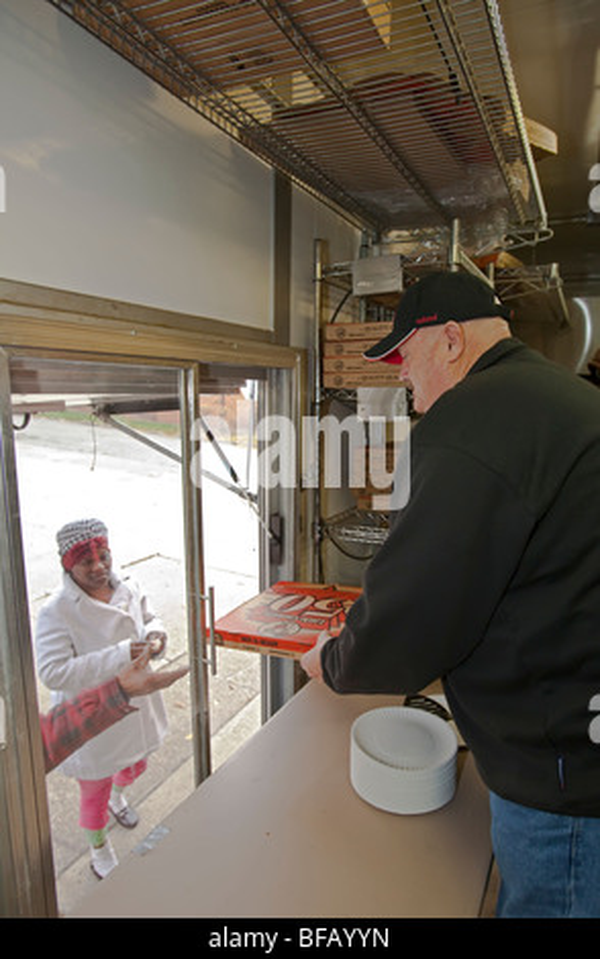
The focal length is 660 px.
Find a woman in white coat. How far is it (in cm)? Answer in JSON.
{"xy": [96, 658], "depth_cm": 274.3}
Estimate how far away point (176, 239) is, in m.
2.491
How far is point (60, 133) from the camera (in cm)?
197.4
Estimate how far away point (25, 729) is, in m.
1.954
